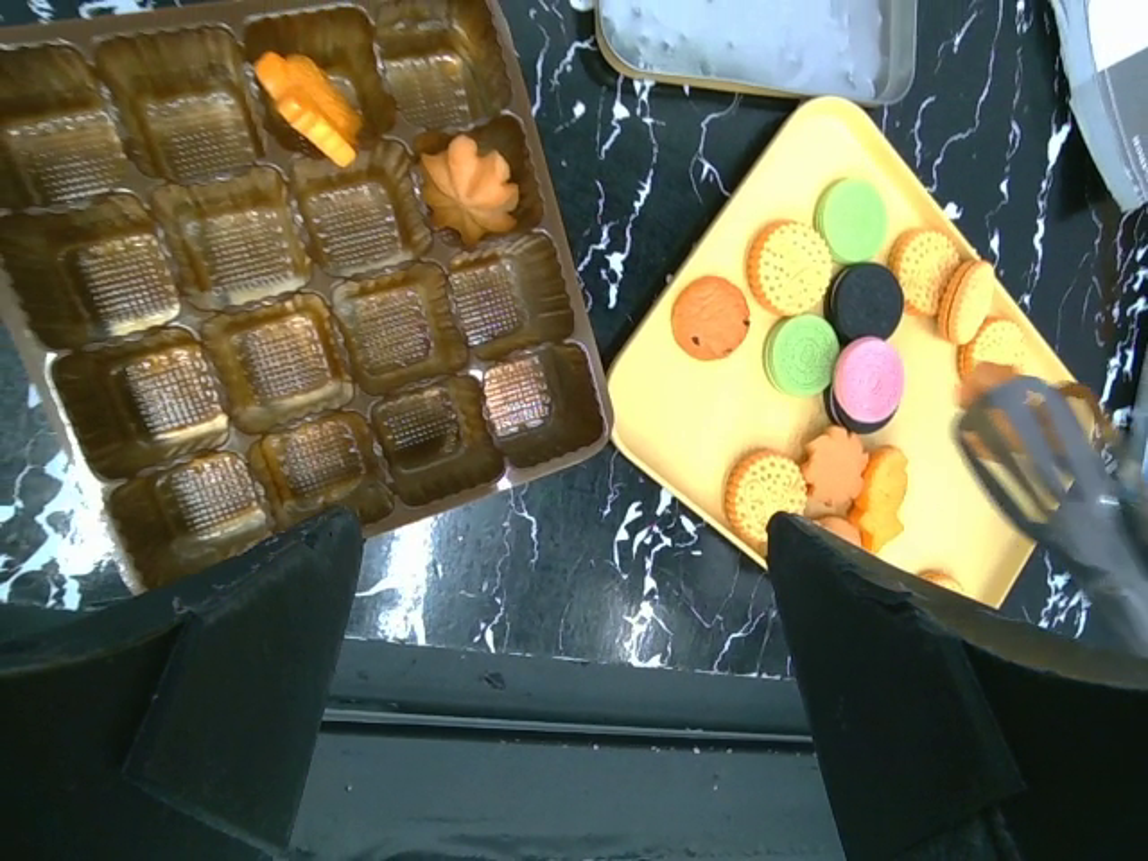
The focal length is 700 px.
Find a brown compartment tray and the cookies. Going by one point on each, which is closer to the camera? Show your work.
Brown compartment tray: at (162, 395), depth ≈ 26.3 cm
Cookies: at (799, 356), depth ≈ 36.7 cm
Comparison: 26.3 < 36.7
Closer to the camera: brown compartment tray
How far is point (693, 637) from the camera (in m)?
0.374
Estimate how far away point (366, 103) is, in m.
0.253
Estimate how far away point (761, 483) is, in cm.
36.3
